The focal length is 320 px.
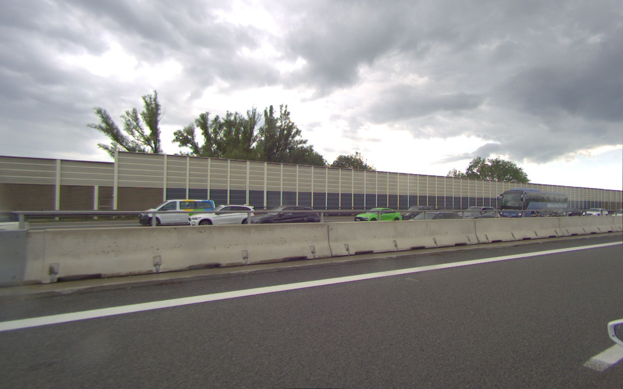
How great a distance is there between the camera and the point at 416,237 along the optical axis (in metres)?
9.47

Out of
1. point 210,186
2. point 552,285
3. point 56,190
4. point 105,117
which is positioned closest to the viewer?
point 552,285

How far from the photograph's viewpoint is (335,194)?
131 feet

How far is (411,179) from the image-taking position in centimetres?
4689

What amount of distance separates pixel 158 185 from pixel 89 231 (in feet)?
86.7

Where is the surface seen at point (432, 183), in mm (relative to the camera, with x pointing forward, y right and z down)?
(49159, 18156, -1981)

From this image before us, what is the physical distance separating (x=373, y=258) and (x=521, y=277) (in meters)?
2.97

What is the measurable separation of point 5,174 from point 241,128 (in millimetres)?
28827

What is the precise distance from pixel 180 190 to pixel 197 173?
2.25 metres

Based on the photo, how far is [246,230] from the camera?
692 centimetres

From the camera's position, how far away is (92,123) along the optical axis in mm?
41112

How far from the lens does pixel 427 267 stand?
6.88 meters

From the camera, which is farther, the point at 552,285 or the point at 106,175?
the point at 106,175

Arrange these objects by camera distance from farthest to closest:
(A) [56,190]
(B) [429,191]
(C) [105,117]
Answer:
(B) [429,191]
(C) [105,117]
(A) [56,190]

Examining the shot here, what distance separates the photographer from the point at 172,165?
99.9 feet

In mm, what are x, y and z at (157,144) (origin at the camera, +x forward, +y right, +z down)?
(46289, -22661, -7313)

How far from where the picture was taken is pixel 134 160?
1139 inches

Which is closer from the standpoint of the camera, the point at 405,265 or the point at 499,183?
the point at 405,265

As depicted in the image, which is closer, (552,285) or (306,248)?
(552,285)

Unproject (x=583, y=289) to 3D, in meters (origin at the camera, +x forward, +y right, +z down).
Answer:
(5.37, 4.54, 1.50)

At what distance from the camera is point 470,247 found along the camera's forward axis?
31.7ft

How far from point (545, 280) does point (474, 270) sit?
3.90ft

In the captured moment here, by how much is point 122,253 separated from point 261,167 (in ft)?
97.1
